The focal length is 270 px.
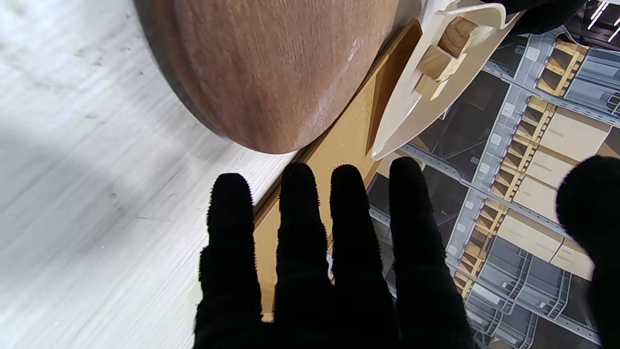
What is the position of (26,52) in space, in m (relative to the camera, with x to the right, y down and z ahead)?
(-0.080, -0.033, 0.071)

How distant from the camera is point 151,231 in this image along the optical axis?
0.132 meters

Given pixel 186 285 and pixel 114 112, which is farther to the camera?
pixel 186 285

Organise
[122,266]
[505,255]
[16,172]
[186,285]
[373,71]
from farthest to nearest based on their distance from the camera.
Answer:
[505,255] → [373,71] → [186,285] → [122,266] → [16,172]

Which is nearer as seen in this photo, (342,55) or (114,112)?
(114,112)

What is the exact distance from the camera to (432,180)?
23.64 inches

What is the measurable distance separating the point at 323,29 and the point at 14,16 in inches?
5.10

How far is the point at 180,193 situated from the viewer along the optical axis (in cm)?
13.7

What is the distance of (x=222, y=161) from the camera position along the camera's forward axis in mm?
154

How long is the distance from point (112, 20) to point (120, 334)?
6.05 inches

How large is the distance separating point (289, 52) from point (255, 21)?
29 millimetres

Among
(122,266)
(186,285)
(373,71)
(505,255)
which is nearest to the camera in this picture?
(122,266)

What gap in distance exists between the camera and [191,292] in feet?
0.588

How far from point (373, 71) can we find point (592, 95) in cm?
60.6

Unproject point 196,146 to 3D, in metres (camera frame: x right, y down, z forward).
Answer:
(-0.060, -0.013, 0.134)

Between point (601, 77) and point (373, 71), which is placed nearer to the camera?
point (373, 71)

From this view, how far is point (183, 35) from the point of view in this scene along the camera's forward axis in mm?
90

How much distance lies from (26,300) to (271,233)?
15.9 centimetres

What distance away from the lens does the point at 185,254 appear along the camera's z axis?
0.522ft

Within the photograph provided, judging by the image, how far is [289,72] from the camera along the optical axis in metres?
0.146

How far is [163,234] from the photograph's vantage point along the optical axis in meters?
0.139

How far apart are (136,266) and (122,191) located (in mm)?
46

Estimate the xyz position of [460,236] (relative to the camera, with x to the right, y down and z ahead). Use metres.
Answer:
(0.305, 0.135, 0.557)
